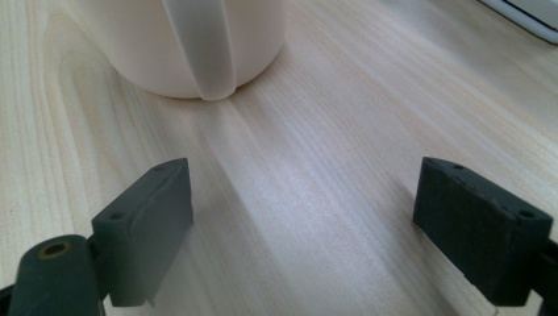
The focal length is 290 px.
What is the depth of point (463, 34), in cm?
14.8
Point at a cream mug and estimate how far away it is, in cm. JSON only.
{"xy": [188, 48], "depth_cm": 6.6}
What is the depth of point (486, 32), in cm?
14.9
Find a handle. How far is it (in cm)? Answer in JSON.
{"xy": [196, 16], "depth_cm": 5.9}
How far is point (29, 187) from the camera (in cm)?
11.1
